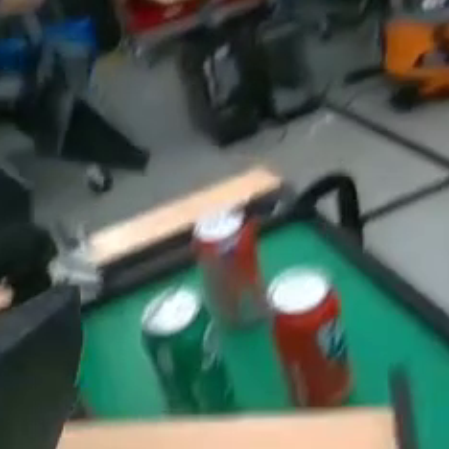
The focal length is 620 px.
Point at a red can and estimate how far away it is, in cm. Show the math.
Position in the image: (309, 340)
Edge pixels: (277, 343), (341, 332)
Size in the image = sqrt((341 - 277)^2 + (343 - 332)^2) = 65 px
Real size ≈ 5.6 cm
Depth = focal length * real size / size in the image = 620 * 5.6 / 65 = 53.4 cm
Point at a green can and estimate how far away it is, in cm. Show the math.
Position in the image: (177, 332)
Edge pixels: (152, 364), (216, 344)
Size in the image = sqrt((216 - 152)^2 + (364 - 344)^2) = 67 px
Real size ≈ 5.9 cm
Depth = focal length * real size / size in the image = 620 * 5.9 / 67 = 54.6 cm
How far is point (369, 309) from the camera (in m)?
0.679
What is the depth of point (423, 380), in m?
0.580
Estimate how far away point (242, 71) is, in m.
3.087
